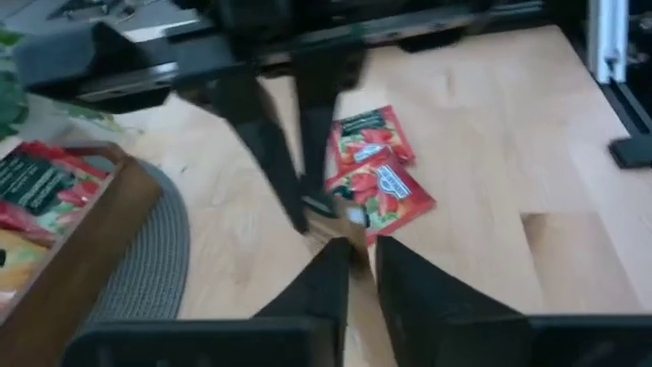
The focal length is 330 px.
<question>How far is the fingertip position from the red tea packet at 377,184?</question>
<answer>It measures 16.2 cm.</answer>
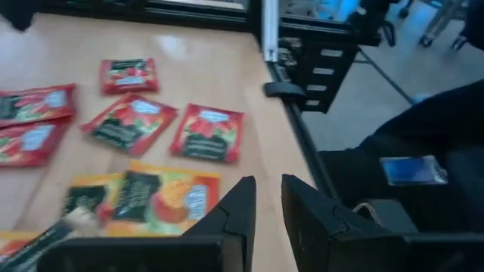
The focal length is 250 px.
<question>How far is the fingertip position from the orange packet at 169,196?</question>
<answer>It measures 10.8 cm.</answer>
